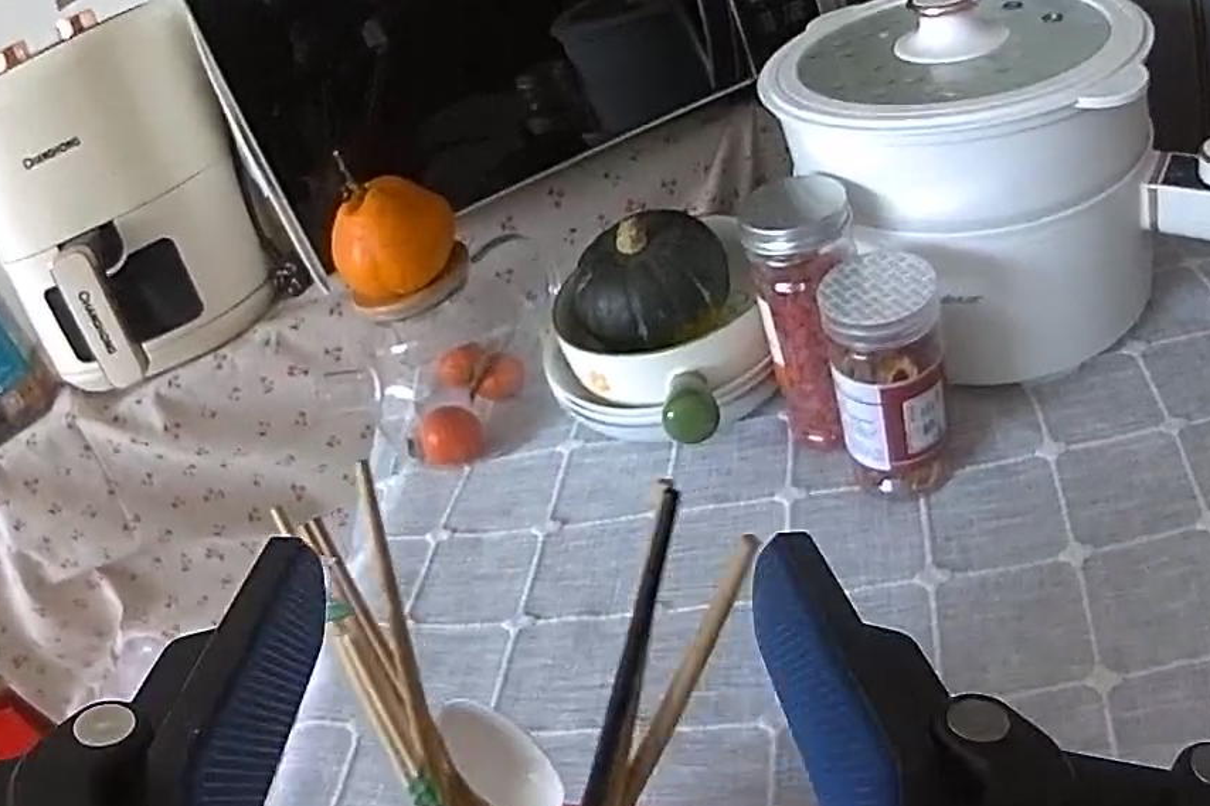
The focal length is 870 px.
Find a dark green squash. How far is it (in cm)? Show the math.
Location: (651, 281)
Opposite edges: (632, 215), (662, 348)
Apparent size = sqrt((662 - 632)**2 + (348 - 215)**2) = 136 px
Physical size ~ 8.3 cm
Depth = focal length * physical size / apparent size = 870 * 8.3 / 136 = 53.1 cm
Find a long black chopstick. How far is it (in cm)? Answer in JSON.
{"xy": [611, 754], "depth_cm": 20.9}
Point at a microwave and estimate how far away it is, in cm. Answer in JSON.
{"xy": [478, 12], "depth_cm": 59.7}
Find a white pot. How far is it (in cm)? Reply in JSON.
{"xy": [981, 121], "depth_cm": 35.6}
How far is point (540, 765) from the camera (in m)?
0.245
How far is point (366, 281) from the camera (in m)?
0.529
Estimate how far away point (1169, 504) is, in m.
0.340
